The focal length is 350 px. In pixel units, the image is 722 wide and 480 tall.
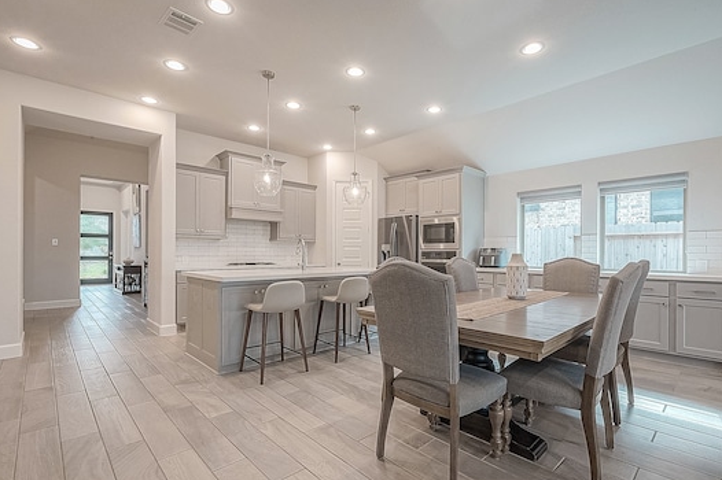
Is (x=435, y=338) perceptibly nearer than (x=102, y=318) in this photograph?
Yes

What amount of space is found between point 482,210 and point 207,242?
13.8 ft

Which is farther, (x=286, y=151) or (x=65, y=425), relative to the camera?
(x=286, y=151)

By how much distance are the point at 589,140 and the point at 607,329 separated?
340 centimetres

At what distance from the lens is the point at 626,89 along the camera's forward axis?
11.0 feet

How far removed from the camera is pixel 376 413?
2.30 metres

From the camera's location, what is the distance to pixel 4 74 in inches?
138

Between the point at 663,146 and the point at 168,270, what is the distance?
5941 millimetres

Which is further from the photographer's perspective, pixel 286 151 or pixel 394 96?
pixel 286 151

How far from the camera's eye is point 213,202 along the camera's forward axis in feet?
16.9

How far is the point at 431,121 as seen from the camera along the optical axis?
15.1ft

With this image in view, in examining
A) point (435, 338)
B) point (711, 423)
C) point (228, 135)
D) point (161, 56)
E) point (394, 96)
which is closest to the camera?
point (435, 338)

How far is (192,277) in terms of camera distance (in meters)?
3.51

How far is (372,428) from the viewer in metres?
2.11

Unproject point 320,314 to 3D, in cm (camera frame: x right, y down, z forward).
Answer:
(-42, 79, 368)

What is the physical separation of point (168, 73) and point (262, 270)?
214cm

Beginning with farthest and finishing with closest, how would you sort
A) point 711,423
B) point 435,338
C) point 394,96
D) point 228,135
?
1. point 228,135
2. point 394,96
3. point 711,423
4. point 435,338

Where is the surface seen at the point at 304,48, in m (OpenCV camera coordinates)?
(-0.46, -1.57, 2.98)

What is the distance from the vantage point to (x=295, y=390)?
272 centimetres

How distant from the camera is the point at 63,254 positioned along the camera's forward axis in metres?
6.70

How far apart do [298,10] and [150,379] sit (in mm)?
3058

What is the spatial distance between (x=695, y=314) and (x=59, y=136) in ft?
29.5

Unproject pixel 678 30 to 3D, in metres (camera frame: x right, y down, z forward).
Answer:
(2.34, -1.53, 2.54)
